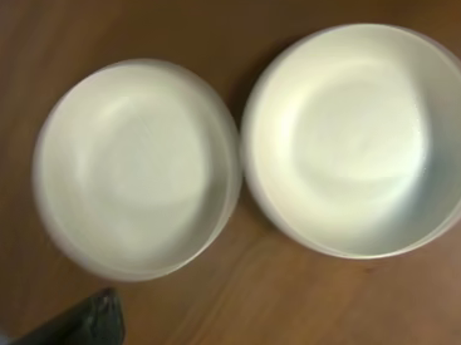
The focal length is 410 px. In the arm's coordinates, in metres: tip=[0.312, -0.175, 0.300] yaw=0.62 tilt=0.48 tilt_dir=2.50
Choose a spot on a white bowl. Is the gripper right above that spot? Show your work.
White bowl: pixel (366, 129)
Where the gripper would land: (335, 204)
Gap right in the image: about 0.029 m
Gap up in the image: about 0.071 m
Image right, in the arm's axes = (cos(yaw), sin(yaw)) = (cos(0.62), sin(0.62)) = (0.814, 0.581)
Image up, in the arm's axes = (-sin(yaw), cos(yaw)) = (-0.581, 0.814)
Move = gap right * image right + gap up * image up = 0.029 * (0.814, 0.581) + 0.071 * (-0.581, 0.814) = (-0.018, 0.075) m
New position = tip + move = (0.312, -0.175) + (-0.018, 0.075) = (0.294, -0.100) m
Length of the move = sqrt((-0.018)^2 + 0.075^2) = 0.077 m
Lined up (within 0.02 m)? 0.077 >= 0.02, so no
